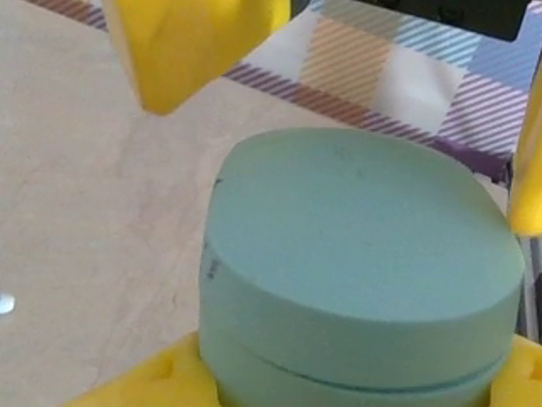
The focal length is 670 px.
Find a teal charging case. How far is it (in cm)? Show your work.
Location: (365, 265)
Opposite edges: (200, 279), (512, 332)
Size in pixels = sqrt((512 - 200)**2 + (332 - 279)**2) = 316 px
Physical size ~ 3.5 cm
Depth = focal length * physical size / size in pixels = 670 * 3.5 / 316 = 7.4 cm
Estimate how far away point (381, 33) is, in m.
0.74
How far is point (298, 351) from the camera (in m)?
0.07
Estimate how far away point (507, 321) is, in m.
0.07
